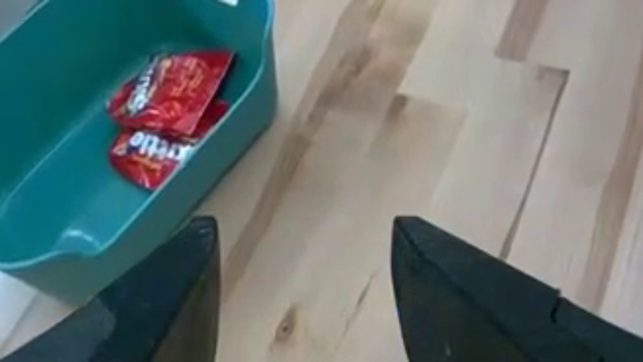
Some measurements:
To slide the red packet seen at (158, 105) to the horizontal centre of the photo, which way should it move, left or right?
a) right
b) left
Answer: a
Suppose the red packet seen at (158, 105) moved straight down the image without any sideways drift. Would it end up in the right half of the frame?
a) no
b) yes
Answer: a
